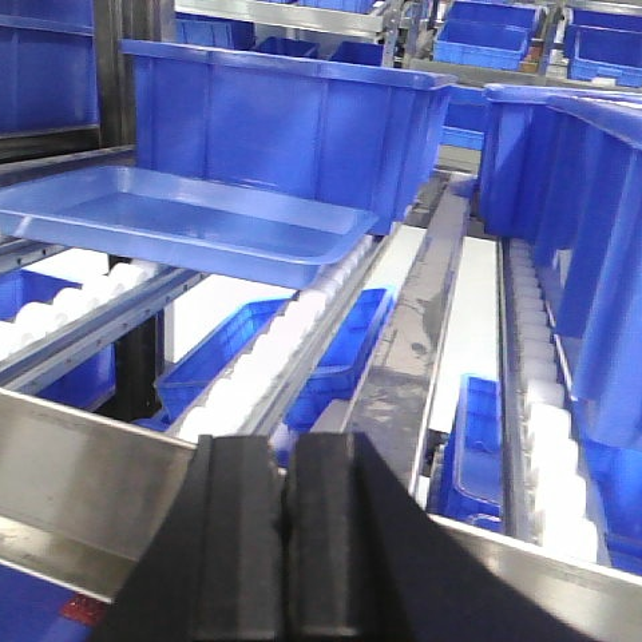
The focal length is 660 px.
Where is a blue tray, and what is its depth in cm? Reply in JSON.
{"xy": [171, 221], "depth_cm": 65.5}
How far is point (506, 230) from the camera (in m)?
0.830
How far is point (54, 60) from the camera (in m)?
0.913
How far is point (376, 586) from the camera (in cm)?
8.0
